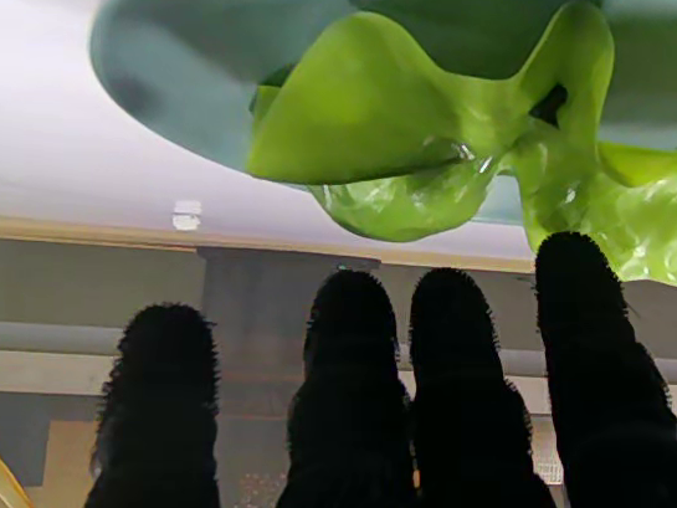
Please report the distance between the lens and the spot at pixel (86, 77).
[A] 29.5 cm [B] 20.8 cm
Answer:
B
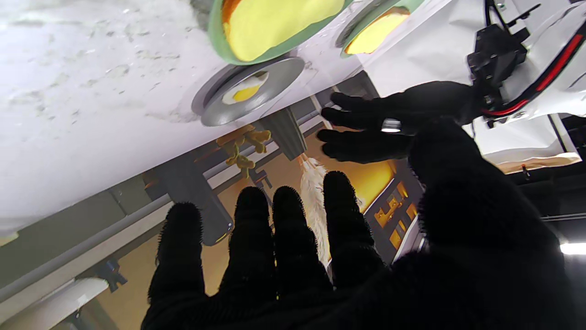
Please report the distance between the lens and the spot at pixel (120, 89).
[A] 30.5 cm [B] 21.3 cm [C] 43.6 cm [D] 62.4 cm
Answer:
B
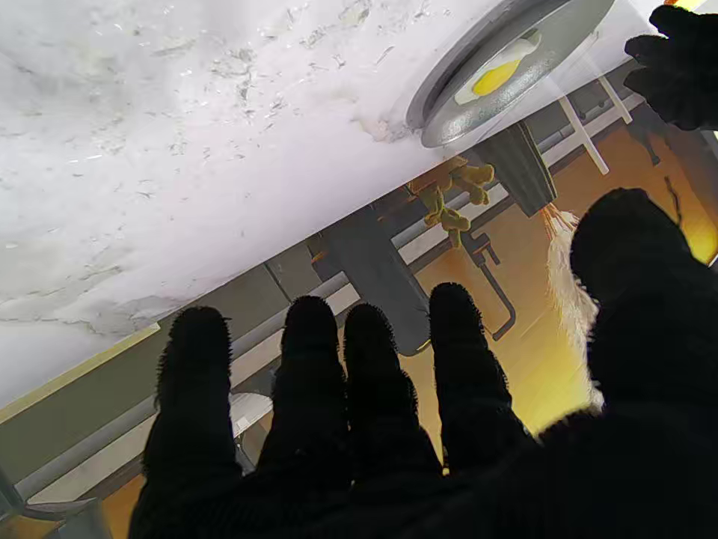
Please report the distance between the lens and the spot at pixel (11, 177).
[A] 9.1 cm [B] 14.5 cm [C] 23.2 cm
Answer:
B
